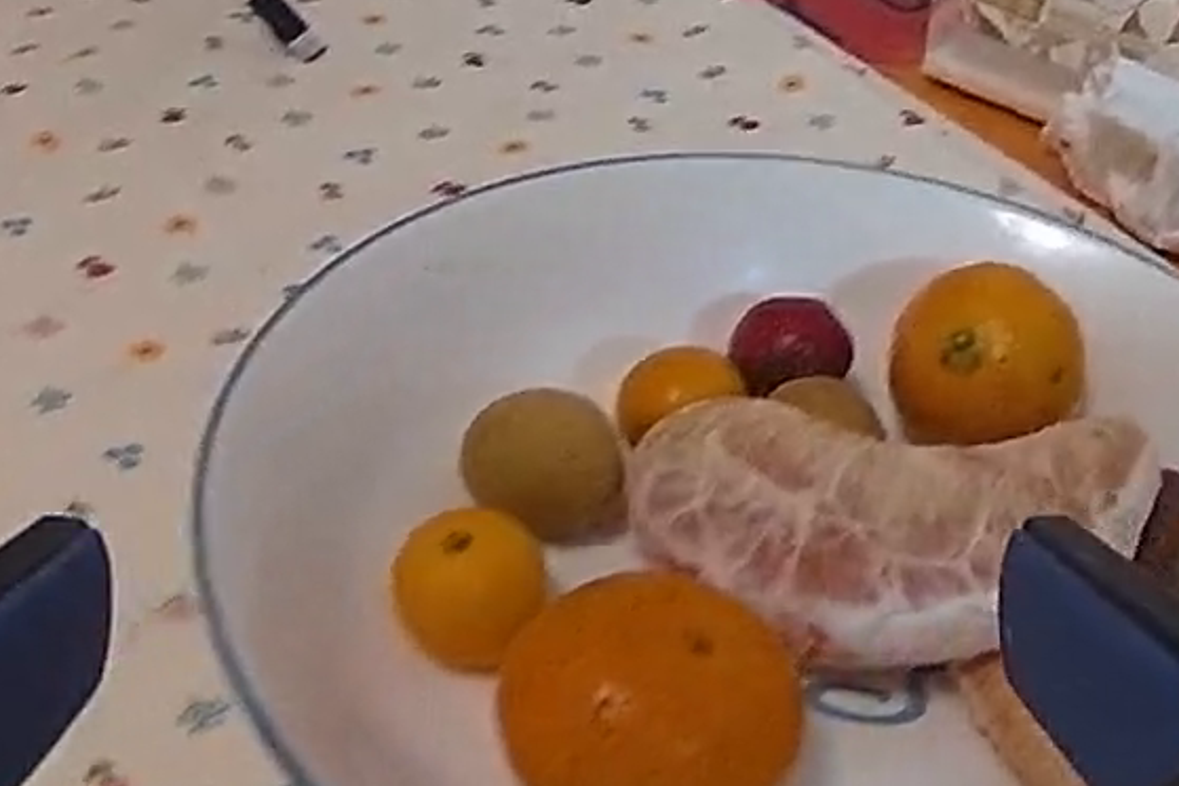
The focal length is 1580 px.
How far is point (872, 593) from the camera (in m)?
0.238
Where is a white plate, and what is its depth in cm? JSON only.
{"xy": [370, 363], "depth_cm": 27.7}
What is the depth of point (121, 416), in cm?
30.1
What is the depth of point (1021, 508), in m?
0.242
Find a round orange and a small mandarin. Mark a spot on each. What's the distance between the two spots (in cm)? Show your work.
Round orange: at (986, 352), depth ≈ 28.2 cm
Small mandarin: at (469, 584), depth ≈ 23.6 cm
Difference across the image ≈ 9.7 cm
Depth difference = 28.2 − 23.6 = 4.6 cm
Distance = √(difference across the image² + depth difference²) = √(9.7² + 4.6²) = 10.7 cm
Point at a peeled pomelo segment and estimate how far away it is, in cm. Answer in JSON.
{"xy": [855, 511], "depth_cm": 25.0}
